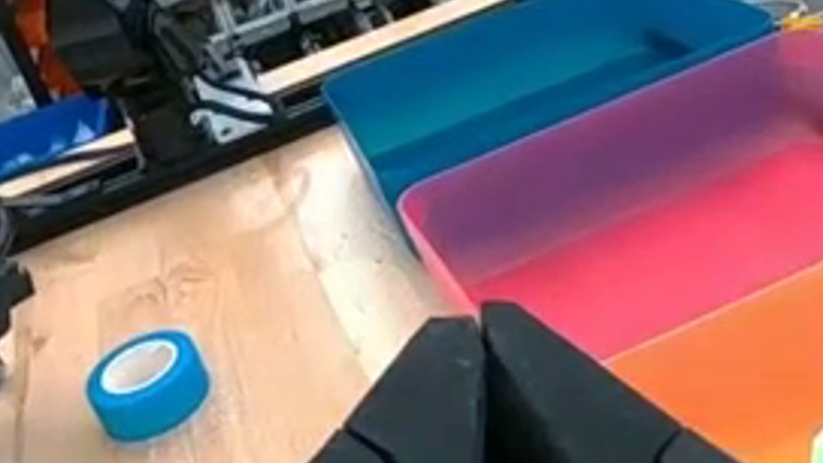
> What's the blue tape roll's width? A rough figure will do.
~0.06 meters
> Please give distance of the blue tape roll at (146, 385) from the pink tray at (679, 198). A rough figure will do.
~0.31 meters
> The pink tray — depth? A rough figure will do.
~0.56 meters
